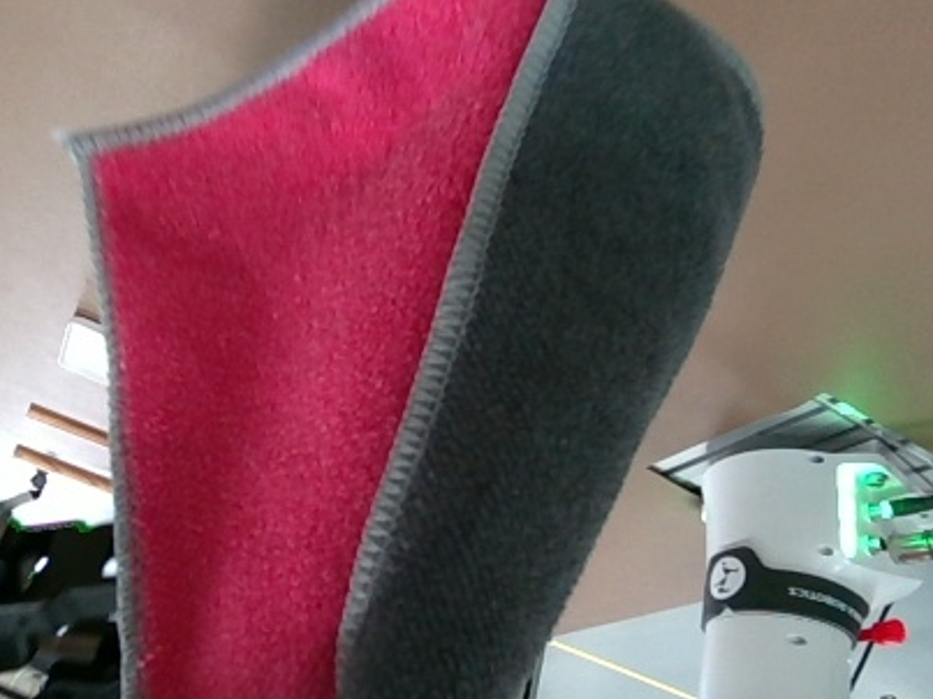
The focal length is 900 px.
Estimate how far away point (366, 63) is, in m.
0.20
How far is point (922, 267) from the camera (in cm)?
53.5
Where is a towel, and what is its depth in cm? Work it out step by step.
Pixel: (274, 431)
Edges: (111, 413), (679, 369)
Size in pixels = √((679 - 111)² + (413 - 369)²) = 570 px
Real size ≈ 11.9 cm
Distance from the camera = focal length × real size / size in pixels = 900 × 11.9 / 570 = 18.8 cm
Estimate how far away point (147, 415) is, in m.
0.20
